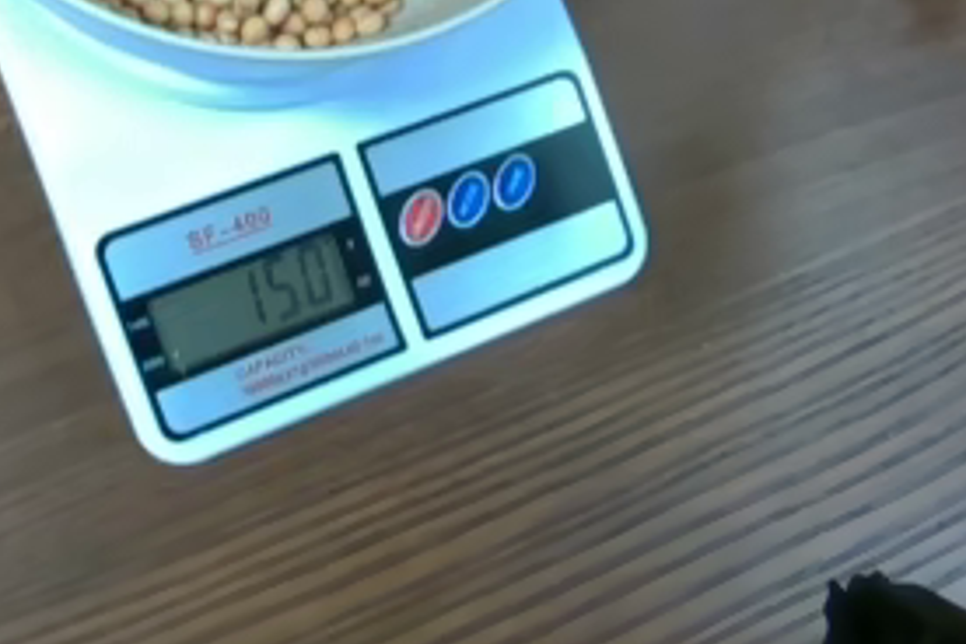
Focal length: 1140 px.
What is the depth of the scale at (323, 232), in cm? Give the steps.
True span ~ 15.1 cm
Edge pixels: (49, 205), (568, 16)
Span in pixels = sqrt((568 - 49)**2 + (205 - 16)**2) = 552 px
Depth = focal length * true span / span in pixels = 1140 * 15.1 / 552 = 31.2 cm
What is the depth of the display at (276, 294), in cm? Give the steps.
True span ~ 5.1 cm
Edge pixels: (163, 340), (345, 267)
Span in pixels = sqrt((345 - 163)**2 + (340 - 267)**2) = 196 px
Depth = focal length * true span / span in pixels = 1140 * 5.1 / 196 = 29.7 cm
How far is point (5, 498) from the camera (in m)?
0.291
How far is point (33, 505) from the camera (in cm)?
29.2
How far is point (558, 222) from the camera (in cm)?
31.6
